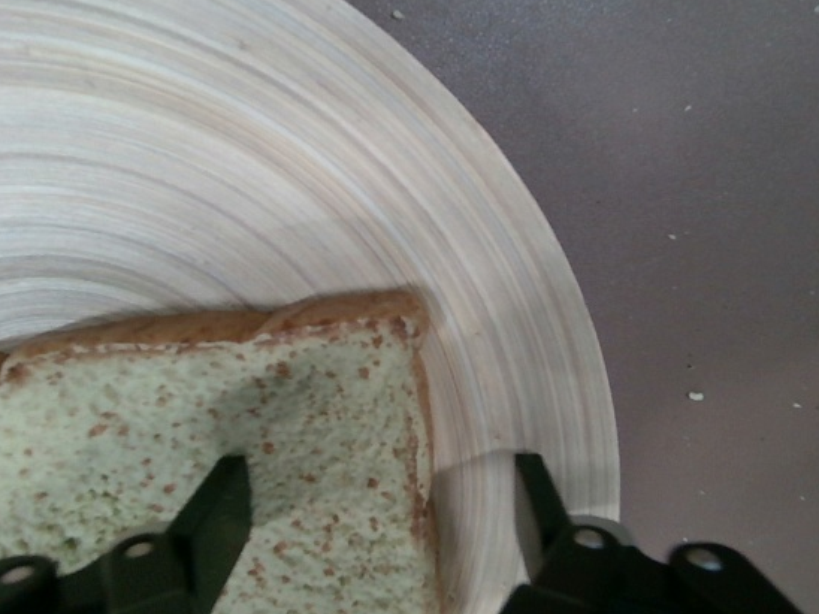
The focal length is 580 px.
(1) If this photo were printed on thin paper and viewed from the front, which side would the plate at (180, 129) be on, right or left?
Solution: left
(2) If you ran np.flipud on the photo, which side would the plate at (180, 129) appear on, left or right?
Solution: left
